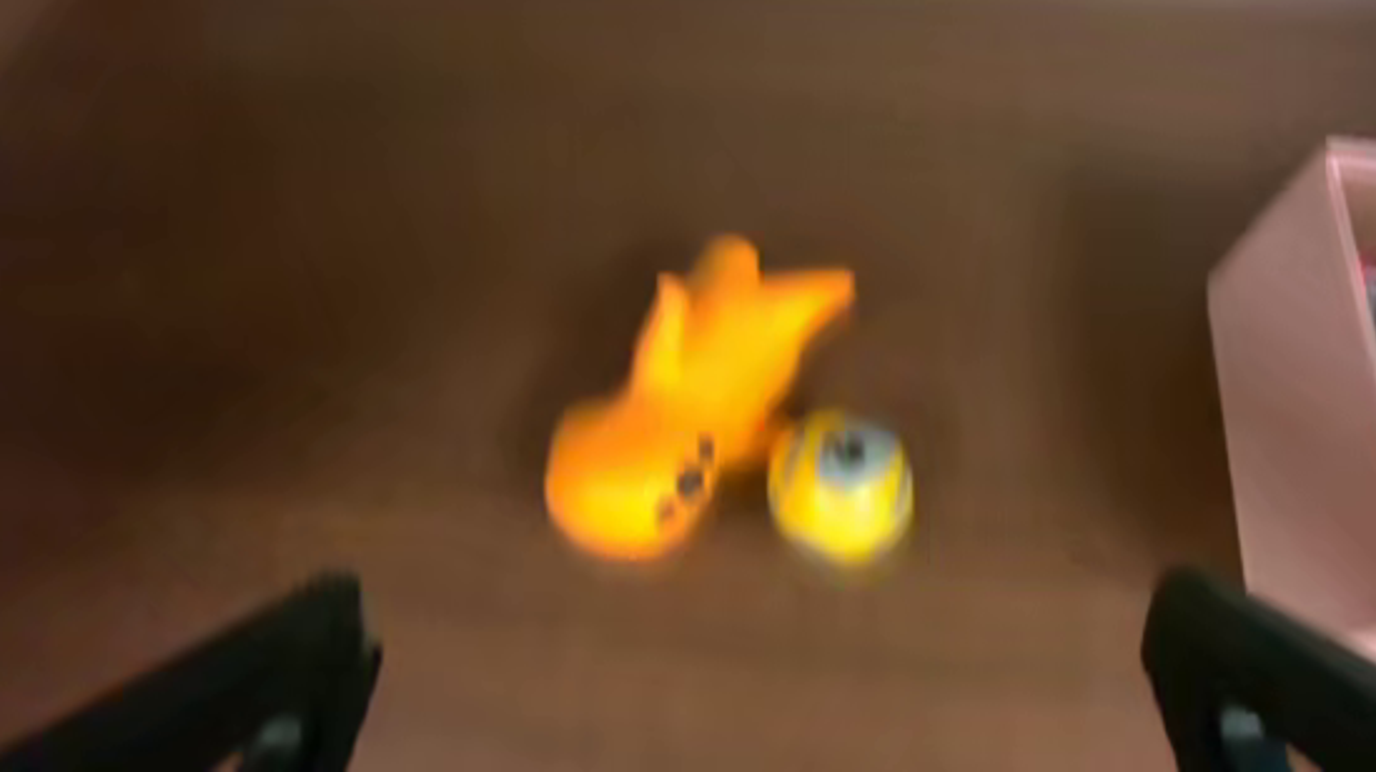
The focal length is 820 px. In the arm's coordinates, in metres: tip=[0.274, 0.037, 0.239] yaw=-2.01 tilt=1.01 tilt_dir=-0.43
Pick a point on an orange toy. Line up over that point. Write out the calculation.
Orange toy: at (645, 442)
Going straight down, the gripper lands at: (770, 758)
Gap right in the picture ≈ -0.048 m
Gap up in the picture ≈ 0.104 m
Picture right, in the arm's axes = (cos(yaw), sin(yaw)) = (cos(-2.01), sin(-2.01)) = (-0.425, -0.905)
Picture up, in the arm's axes = (-sin(yaw), cos(yaw)) = (0.905, -0.425)
Move = gap right · picture right + gap up · picture up = -0.048 · (-0.425, -0.905) + 0.104 · (0.905, -0.425) = (0.115, -0.001) m
Target = tip + move = (0.274, 0.037) + (0.115, -0.001) = (0.389, 0.036) m
Length of the move = √(0.115² + (-0.001)²) = 0.115 m
Lined up to begin with (within 0.02 m)? 0.115 ≥ 0.02, so no
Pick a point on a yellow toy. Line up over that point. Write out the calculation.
Yellow toy: at (840, 467)
Going straight down, the gripper lands at: (770, 758)
Gap right in the picture ≈ 0.027 m
Gap up in the picture ≈ 0.096 m
Picture right, in the arm's axes = (cos(yaw), sin(yaw)) = (cos(-2.01), sin(-2.01)) = (-0.425, -0.905)
Picture up, in the arm's axes = (-sin(yaw), cos(yaw)) = (0.905, -0.425)
Move = gap right · picture right + gap up · picture up = 0.027 · (-0.425, -0.905) + 0.096 · (0.905, -0.425) = (0.075, -0.065) m
Target = tip + move = (0.274, 0.037) + (0.075, -0.065) = (0.349, -0.028) m
Length of the move = √(0.075² + (-0.065)²) = 0.099 m
Lined up to begin with (within 0.02 m)? 0.099 ≥ 0.02, so no
